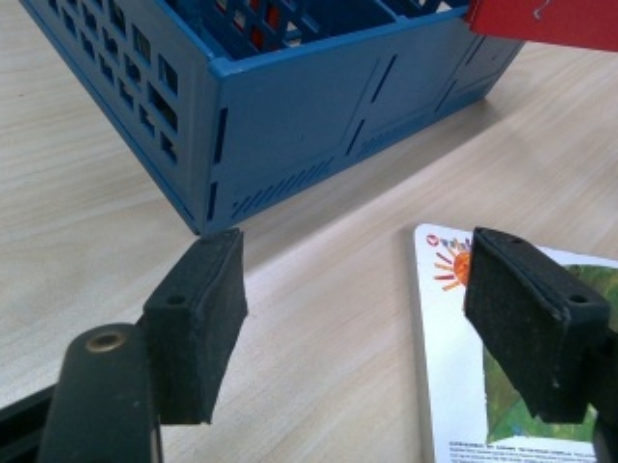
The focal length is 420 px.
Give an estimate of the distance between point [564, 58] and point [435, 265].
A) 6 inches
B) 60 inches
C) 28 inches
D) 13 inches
D) 13 inches
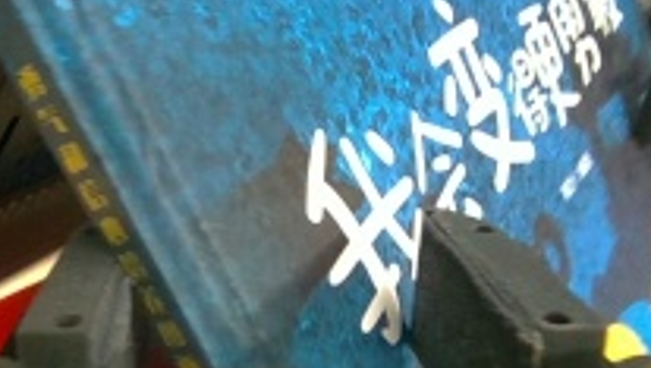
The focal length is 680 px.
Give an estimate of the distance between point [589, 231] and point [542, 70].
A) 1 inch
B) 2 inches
B) 2 inches
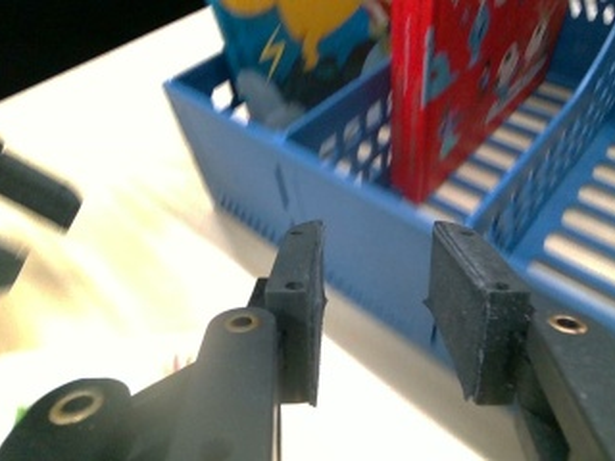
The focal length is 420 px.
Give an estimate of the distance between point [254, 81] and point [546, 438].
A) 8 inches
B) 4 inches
A) 8 inches
